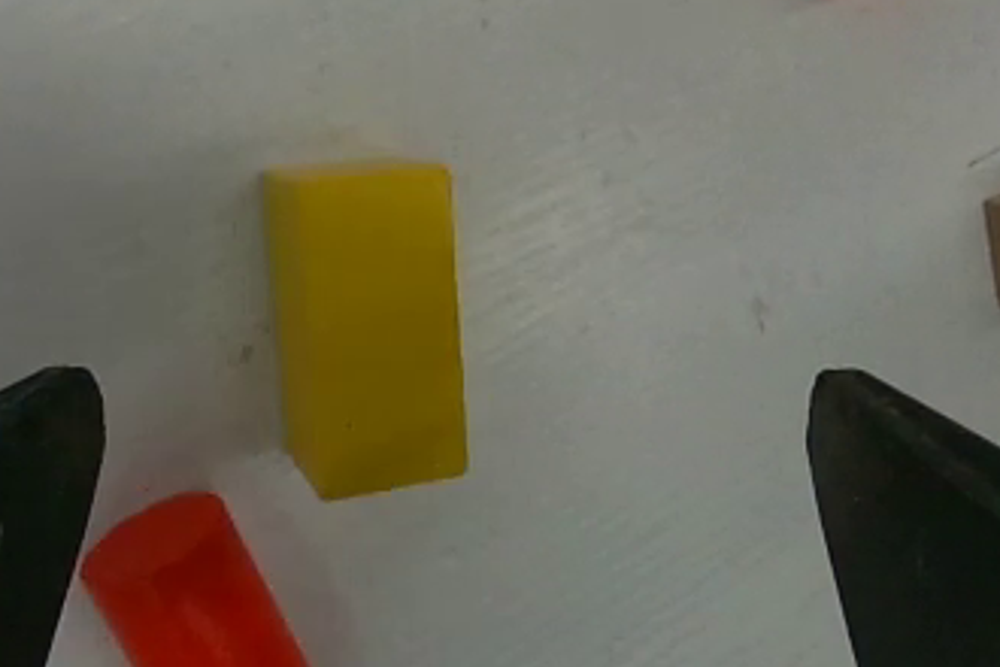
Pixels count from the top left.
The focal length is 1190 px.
Viewed upside down, would the yellow block at 356,231 look lower in the photo than the red block at 174,580? yes
If the camera image is displayed rotated a half-turn, which side, right or left, would the red block at 174,580 be on relative to the yellow block at 356,231? right
If the image is covered over from the bottom upward, is the yellow block at 356,231 hidden before the red block at 174,580? no
If the arm adds an item to the right end of the row formed by the red block at 174,580 and the yellow block at 356,231, which one does it go next to, the red block at 174,580 or the yellow block at 356,231? the yellow block
